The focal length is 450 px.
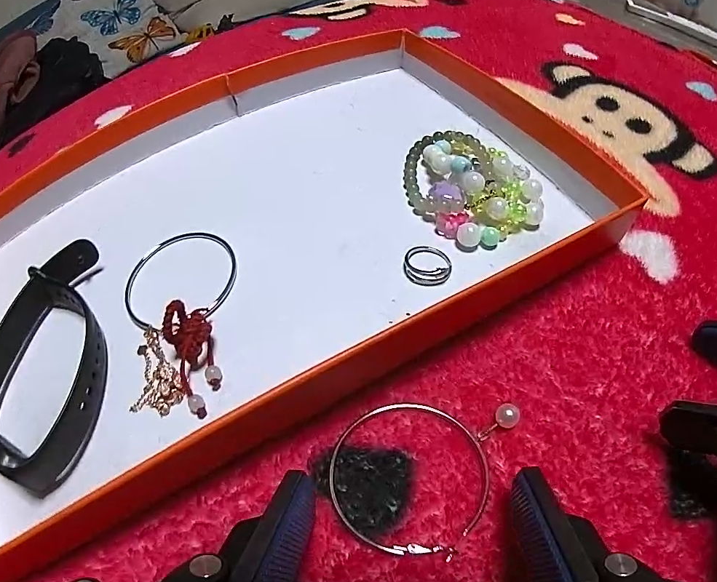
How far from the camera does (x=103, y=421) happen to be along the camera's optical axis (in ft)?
0.458

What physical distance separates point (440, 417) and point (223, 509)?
75mm

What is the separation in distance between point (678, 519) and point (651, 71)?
1.186 feet

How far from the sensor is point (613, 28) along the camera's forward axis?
1.167ft

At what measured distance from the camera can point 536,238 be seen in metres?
0.180

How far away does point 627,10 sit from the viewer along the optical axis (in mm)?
449

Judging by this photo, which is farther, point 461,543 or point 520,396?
point 520,396

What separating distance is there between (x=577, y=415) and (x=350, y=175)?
0.469 ft

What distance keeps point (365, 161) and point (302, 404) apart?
0.131m

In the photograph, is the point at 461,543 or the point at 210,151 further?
the point at 210,151

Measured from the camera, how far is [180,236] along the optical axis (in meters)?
0.189

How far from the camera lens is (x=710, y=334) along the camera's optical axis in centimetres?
13.7

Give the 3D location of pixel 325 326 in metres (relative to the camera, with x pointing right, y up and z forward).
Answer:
(-0.012, -0.012, 0.157)

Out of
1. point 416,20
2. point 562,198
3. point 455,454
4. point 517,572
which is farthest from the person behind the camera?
point 416,20

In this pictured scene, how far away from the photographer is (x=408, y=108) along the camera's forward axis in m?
0.243

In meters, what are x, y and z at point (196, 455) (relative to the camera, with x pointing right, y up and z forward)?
(-0.046, -0.043, 0.111)

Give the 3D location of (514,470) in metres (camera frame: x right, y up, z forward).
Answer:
(0.048, -0.055, 0.125)

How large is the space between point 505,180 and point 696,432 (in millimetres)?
135

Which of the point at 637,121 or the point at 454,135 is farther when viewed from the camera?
the point at 637,121

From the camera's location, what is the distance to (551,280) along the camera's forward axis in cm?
16.5

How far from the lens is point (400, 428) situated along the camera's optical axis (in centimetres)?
13.6

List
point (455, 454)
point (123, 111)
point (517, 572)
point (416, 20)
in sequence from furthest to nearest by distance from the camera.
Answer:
point (416, 20)
point (123, 111)
point (455, 454)
point (517, 572)

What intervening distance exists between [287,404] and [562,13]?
0.479m
